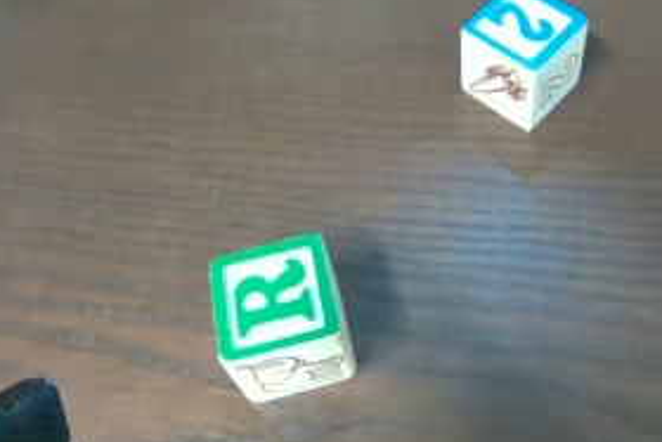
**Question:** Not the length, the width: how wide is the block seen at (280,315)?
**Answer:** ~31 mm.

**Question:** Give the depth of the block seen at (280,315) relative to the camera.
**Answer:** ~187 mm.

